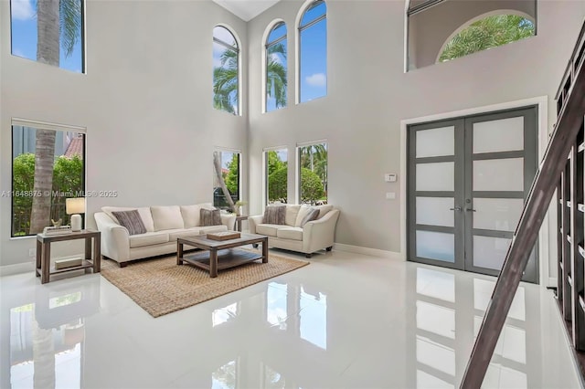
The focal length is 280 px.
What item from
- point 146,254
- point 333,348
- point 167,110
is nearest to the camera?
point 333,348

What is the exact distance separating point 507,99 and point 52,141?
6638 millimetres

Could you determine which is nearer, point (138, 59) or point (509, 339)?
point (509, 339)

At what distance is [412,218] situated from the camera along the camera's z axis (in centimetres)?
472

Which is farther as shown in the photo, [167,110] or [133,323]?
[167,110]

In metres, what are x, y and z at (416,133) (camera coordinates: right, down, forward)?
(2.04, -1.00, 4.66)

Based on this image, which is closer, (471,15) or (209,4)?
(471,15)

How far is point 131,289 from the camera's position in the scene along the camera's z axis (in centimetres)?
328

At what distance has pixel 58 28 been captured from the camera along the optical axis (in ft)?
14.8

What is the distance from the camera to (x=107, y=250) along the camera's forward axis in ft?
14.6

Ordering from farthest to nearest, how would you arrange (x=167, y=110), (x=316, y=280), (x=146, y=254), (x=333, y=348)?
1. (x=167, y=110)
2. (x=146, y=254)
3. (x=316, y=280)
4. (x=333, y=348)

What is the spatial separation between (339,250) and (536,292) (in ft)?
9.57

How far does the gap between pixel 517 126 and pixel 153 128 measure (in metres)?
5.96

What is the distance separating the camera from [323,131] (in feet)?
19.0

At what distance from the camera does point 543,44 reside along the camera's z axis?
354 centimetres

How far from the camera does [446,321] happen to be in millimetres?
2564

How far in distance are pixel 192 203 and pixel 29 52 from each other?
3452mm

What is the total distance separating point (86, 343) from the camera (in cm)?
218

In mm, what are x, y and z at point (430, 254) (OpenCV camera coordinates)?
(2213, 957, 4531)

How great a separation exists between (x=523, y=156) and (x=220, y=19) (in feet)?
21.8

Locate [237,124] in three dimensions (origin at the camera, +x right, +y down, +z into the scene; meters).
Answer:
(-1.39, -1.75, 7.11)

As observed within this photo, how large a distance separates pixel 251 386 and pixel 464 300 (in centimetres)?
248

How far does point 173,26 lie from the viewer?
5777 mm
